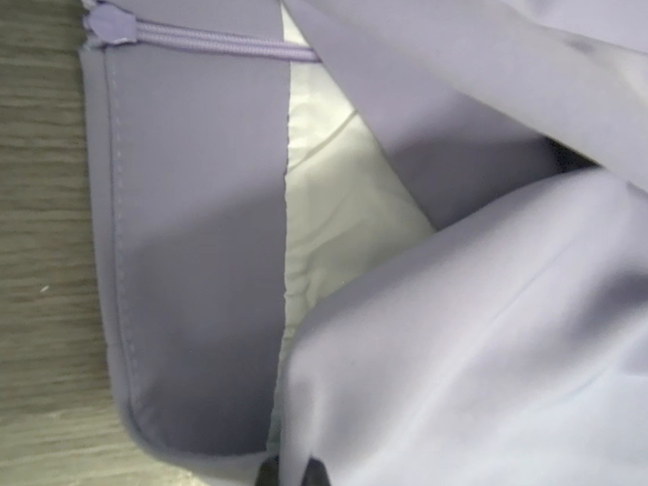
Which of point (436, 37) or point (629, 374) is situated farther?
point (629, 374)

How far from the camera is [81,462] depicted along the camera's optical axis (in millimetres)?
106

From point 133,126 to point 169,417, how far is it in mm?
80

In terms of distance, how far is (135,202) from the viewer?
105 millimetres

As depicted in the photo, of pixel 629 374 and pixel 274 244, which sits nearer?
pixel 274 244

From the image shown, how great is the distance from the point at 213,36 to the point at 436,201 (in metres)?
0.078

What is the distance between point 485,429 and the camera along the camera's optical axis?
4.77 inches

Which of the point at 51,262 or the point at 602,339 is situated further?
the point at 602,339

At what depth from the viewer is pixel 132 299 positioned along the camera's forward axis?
107 millimetres

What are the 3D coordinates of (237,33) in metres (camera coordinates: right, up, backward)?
(-0.024, 0.053, -0.107)

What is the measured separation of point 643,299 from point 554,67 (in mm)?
77

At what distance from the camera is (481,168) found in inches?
4.92

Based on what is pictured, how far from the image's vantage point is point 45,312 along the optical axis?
0.100 metres

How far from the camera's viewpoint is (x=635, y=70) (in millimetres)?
137

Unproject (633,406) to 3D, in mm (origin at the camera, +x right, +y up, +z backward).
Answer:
(109, -55, -148)

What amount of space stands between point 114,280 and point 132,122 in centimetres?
4.1

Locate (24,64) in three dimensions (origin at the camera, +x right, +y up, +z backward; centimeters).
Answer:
(-7.7, 4.3, -9.5)

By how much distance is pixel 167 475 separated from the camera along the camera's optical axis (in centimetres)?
11.6

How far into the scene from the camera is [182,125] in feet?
0.350

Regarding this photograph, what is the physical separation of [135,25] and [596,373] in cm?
16.7

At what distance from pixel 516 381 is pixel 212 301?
0.095 metres
